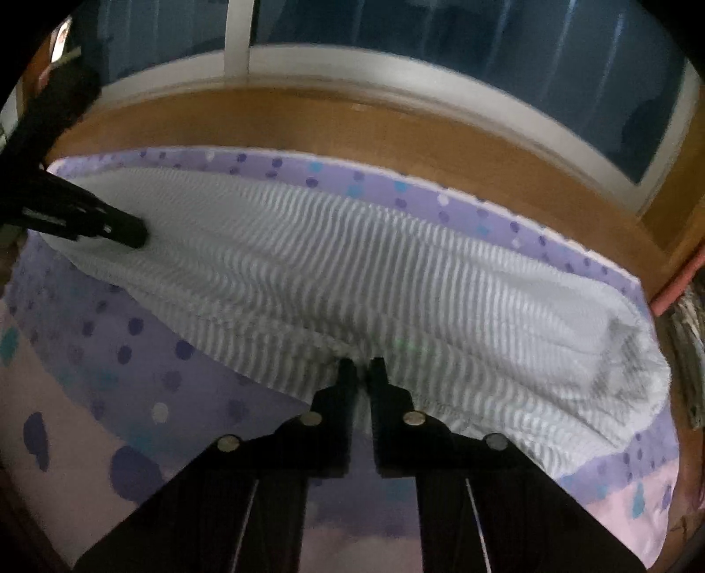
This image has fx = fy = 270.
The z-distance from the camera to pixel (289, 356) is 129 mm.
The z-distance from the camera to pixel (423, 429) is 77 mm.
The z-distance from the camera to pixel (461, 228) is 217 mm.
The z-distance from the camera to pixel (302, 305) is 146 mm.
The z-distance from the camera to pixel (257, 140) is 238 mm.
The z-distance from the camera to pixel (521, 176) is 217 mm.
